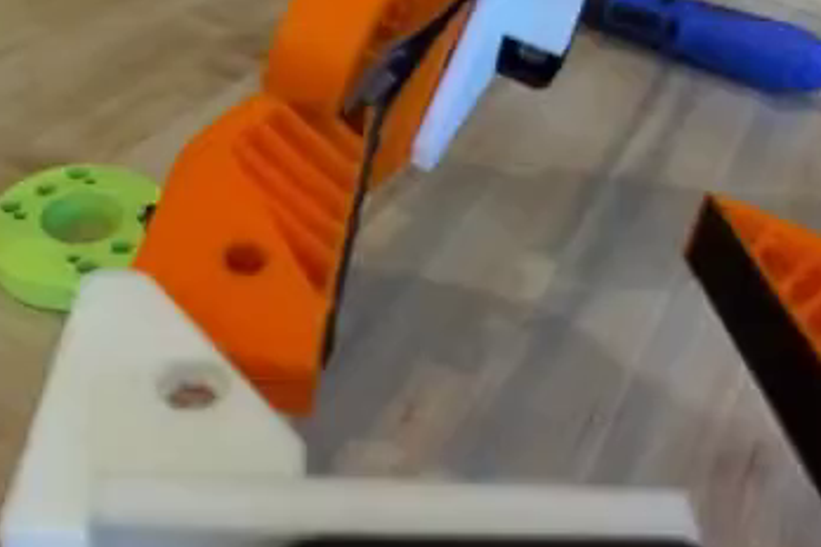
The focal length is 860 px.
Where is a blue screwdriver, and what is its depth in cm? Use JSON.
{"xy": [744, 45], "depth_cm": 59.7}
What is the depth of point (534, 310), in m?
0.408
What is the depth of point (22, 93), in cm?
51.3
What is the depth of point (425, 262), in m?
0.427
